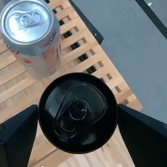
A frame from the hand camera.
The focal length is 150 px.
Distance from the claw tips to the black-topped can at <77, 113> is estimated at 9 millimeters.
